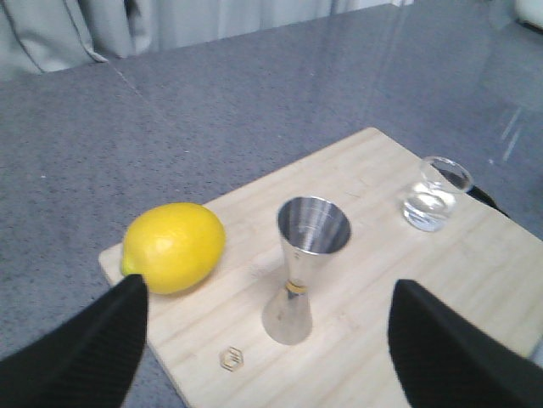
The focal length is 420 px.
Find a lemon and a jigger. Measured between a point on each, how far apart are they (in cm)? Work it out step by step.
Lemon: at (174, 242), depth ≈ 30.3 cm
Jigger: at (314, 227), depth ≈ 27.4 cm
Gap across the image ≈ 9.9 cm
Depth gap = 30.3 - 27.4 = 2.9 cm
Straight-line distance = √(gap across the image² + depth gap²) = √(9.9² + 2.9²) = 10.3 cm
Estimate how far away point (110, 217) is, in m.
0.41
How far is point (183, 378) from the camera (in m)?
0.29
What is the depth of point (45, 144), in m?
0.47
